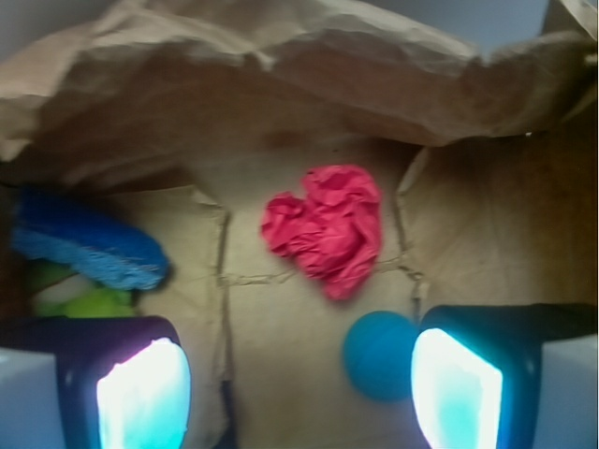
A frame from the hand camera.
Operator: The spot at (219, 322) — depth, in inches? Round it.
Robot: I'd estimate 6in.
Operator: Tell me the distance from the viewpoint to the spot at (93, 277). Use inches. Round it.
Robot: I'd estimate 6in.
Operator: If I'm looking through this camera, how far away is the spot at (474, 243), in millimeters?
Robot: The depth is 164mm.
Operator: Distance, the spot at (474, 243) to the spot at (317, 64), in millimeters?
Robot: Around 130mm.
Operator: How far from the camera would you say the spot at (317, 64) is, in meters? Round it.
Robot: The spot at (317, 64) sits about 0.09m away.
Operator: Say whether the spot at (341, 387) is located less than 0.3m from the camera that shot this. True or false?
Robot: True.
